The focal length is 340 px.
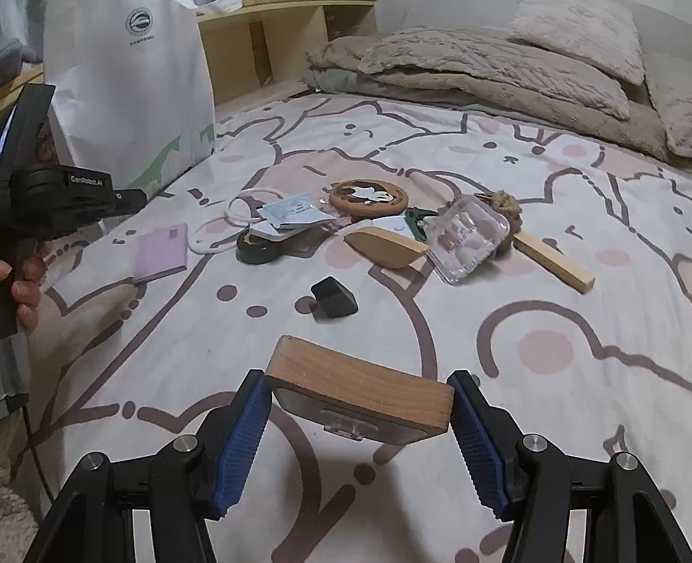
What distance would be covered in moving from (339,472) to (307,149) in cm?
50.6

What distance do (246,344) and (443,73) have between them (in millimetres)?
736

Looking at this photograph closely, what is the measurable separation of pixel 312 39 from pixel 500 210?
2.952ft

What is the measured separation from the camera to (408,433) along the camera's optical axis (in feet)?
0.35

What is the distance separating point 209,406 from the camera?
218mm

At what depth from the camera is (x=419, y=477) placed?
16.9 cm

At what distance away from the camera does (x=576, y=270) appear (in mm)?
259

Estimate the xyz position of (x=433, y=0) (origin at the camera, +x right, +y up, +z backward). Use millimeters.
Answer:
(294, 991, -863)

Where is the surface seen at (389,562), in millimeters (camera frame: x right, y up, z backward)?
(21, -146, -131)

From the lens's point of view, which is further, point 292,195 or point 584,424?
point 292,195

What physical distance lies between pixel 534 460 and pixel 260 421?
0.268ft

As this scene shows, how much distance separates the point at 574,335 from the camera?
0.725 ft

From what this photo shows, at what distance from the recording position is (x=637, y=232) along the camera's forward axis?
29.8cm

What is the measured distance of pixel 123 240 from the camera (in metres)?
0.38

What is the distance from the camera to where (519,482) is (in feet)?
0.20

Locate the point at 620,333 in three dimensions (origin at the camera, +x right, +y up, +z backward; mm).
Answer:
(224, -42, -210)

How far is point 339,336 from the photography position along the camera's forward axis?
0.26 meters

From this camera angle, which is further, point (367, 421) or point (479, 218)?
point (479, 218)

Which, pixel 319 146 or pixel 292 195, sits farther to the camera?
pixel 319 146

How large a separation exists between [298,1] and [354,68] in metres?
0.27

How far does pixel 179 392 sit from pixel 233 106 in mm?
809

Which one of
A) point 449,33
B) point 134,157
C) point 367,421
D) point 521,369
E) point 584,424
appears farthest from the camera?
point 449,33

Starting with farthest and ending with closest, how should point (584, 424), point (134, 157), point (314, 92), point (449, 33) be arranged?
point (314, 92), point (449, 33), point (134, 157), point (584, 424)
